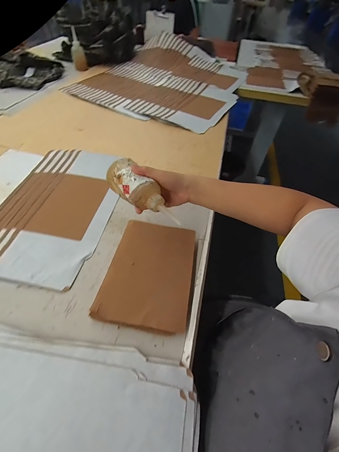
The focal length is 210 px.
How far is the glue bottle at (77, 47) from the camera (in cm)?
105.2
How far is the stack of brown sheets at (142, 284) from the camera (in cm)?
40.3
